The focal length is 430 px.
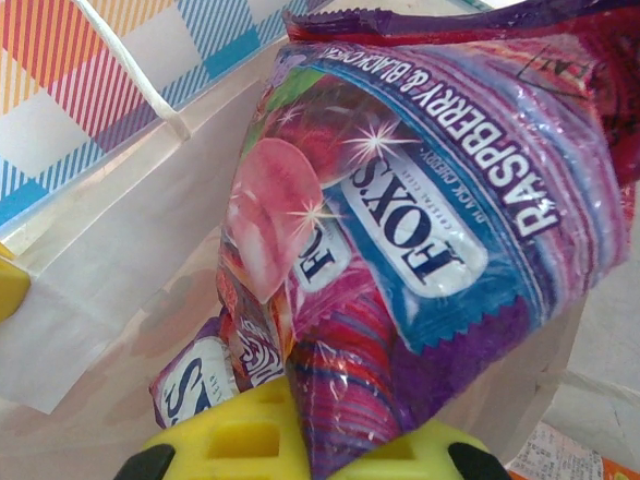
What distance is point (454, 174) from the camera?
0.217ft

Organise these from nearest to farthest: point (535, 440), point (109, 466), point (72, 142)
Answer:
point (535, 440)
point (109, 466)
point (72, 142)

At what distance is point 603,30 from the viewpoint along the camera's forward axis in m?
0.076

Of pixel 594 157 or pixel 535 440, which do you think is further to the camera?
pixel 535 440

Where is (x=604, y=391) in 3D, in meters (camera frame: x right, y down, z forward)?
(0.218, 0.116, 0.335)

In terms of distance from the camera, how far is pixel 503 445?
0.304m

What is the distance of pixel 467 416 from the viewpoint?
0.321m

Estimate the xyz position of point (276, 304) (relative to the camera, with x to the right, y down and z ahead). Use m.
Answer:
(-0.008, 0.011, 0.074)

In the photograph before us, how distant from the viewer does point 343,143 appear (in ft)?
0.252

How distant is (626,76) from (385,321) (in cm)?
5.8

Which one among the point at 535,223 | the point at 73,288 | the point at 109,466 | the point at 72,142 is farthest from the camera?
the point at 72,142

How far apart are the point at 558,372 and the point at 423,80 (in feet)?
1.118

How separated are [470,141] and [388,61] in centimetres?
2.7

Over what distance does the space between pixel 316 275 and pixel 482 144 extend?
3.3 centimetres

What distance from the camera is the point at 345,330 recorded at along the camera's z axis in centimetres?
6.3

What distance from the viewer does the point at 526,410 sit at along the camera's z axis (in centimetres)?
32.4

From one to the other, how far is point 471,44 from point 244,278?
6.7 cm

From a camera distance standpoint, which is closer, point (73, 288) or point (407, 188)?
point (407, 188)

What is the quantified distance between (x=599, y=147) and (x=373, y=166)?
35 mm

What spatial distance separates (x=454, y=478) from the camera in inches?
2.22

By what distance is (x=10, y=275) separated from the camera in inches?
5.13

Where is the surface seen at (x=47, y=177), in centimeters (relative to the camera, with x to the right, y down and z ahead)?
(-34.3, -7.9, 52.2)

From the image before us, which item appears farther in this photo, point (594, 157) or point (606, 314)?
point (606, 314)
